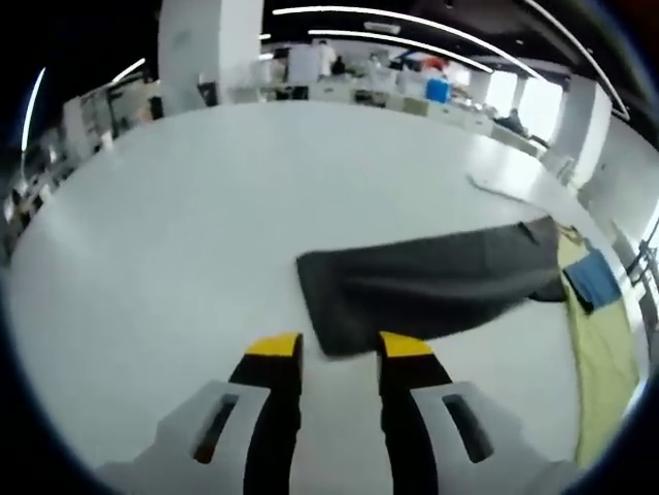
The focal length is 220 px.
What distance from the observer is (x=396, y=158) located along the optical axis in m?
0.356

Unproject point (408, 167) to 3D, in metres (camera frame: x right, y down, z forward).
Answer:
(0.115, -0.125, 0.331)

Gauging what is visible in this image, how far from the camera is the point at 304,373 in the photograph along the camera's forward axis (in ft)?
0.377

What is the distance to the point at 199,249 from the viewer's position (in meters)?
0.178

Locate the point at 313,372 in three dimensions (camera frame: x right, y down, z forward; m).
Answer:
(-0.015, 0.078, 0.116)

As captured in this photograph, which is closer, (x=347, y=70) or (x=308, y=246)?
(x=308, y=246)

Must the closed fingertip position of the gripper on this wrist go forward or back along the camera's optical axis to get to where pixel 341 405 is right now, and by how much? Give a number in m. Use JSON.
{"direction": "back", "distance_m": 0.022}

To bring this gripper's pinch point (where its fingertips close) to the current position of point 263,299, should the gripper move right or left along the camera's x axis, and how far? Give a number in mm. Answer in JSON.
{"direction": "left", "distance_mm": 52}

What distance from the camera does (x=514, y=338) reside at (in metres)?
0.128

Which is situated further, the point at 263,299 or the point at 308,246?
the point at 308,246

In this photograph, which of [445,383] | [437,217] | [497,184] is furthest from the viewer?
[497,184]

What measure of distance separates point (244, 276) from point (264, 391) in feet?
0.375

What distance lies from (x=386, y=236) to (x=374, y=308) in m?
0.080

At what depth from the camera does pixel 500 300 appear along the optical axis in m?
0.153

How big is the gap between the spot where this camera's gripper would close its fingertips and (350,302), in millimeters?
33

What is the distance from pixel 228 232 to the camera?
0.197m

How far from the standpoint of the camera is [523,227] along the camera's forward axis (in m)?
0.241

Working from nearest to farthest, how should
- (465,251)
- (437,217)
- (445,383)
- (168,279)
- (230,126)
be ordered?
(445,383) → (168,279) → (465,251) → (437,217) → (230,126)

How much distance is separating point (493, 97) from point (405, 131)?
589.4cm

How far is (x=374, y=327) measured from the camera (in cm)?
14.1

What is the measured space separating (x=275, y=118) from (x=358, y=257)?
0.548 meters

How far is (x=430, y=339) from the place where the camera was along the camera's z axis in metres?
0.134

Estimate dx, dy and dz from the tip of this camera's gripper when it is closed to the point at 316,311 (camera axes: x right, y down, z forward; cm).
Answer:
(-1.2, -0.3, 2.2)

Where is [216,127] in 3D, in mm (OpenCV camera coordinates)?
(-350, -336, 498)

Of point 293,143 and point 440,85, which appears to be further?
point 440,85

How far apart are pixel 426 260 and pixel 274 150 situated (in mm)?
309

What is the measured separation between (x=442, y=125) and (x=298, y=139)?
610mm
